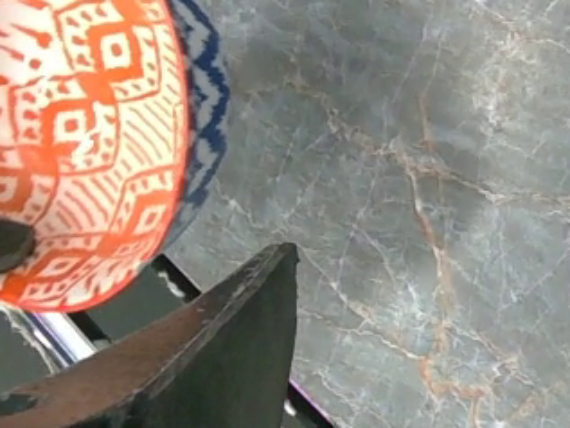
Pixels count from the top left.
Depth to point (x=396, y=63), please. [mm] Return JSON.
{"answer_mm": 284}
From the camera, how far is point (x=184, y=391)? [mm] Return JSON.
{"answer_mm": 89}
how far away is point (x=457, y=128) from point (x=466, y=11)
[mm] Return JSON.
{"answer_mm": 42}
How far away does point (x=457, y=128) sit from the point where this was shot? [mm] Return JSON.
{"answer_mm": 271}
